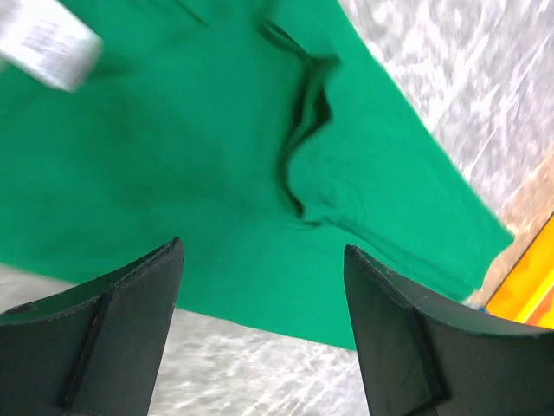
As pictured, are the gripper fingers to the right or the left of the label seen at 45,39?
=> right
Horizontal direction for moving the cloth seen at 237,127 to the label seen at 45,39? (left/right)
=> left
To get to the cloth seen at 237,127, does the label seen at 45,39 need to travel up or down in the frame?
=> down
